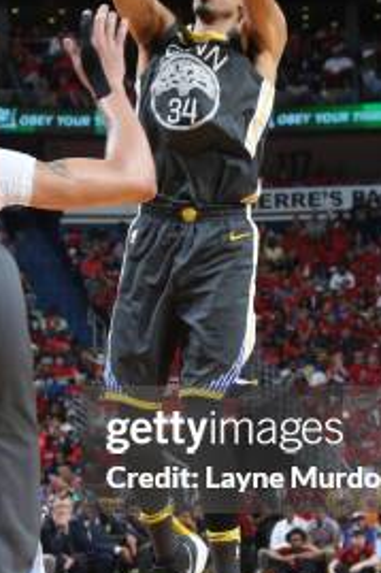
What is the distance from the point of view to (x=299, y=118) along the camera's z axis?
1374 inches

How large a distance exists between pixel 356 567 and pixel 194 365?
16044 millimetres

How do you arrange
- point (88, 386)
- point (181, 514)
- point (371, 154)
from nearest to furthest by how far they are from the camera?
point (181, 514), point (88, 386), point (371, 154)

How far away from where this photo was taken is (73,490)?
21.6 meters

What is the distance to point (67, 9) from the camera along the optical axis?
3761 centimetres

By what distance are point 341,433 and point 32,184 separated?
62.1 feet

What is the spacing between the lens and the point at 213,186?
727 cm

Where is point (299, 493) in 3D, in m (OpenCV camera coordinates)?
(1.40, 2.67, 23.21)

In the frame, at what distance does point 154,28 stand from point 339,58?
2996 cm

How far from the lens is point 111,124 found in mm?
4403

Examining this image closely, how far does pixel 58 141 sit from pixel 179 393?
29726 mm

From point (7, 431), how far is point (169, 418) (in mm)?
5024

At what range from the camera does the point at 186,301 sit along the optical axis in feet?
23.8

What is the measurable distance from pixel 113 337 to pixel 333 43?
31.5 m

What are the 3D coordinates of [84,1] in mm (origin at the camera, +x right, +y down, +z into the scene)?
(-2227, -5968, 37231)

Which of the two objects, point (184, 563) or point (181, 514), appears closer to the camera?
point (184, 563)

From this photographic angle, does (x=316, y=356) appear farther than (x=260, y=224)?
No

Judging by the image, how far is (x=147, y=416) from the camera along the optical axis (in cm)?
737

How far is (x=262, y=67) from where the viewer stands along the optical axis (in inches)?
289

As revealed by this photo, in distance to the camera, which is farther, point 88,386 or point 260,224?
point 260,224

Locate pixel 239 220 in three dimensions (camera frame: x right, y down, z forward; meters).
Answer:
(0.20, -0.27, 7.27)

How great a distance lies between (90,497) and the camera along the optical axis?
21.7 meters

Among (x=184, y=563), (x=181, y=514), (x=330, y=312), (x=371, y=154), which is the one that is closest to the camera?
(x=184, y=563)
